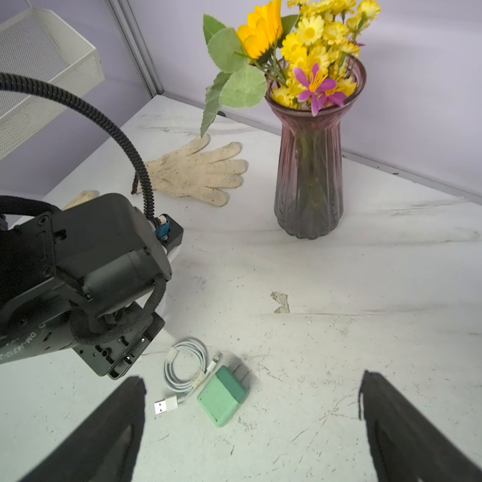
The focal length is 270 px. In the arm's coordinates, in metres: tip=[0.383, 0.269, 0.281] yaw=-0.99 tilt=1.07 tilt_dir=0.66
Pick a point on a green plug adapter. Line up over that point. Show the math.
Green plug adapter: pixel (223, 394)
Going straight down, the gripper lands at: (281, 422)
Offset right in the image ≈ -0.063 m
Offset up in the image ≈ 0.024 m
Image right, in the arm's axes = (cos(yaw), sin(yaw)) = (cos(-0.99), sin(-0.99)) = (0.549, -0.836)
Image up, in the arm's axes = (-sin(yaw), cos(yaw)) = (0.836, 0.549)
Move = offset right * image right + offset up * image up = -0.063 * (0.549, -0.836) + 0.024 * (0.836, 0.549) = (-0.015, 0.066) m
Target = tip + move = (0.383, 0.269) + (-0.015, 0.066) = (0.368, 0.335) m
Length of the move = sqrt((-0.015)^2 + 0.066^2) = 0.068 m
Lined up already (within 0.02 m)? 0.068 >= 0.02, so no
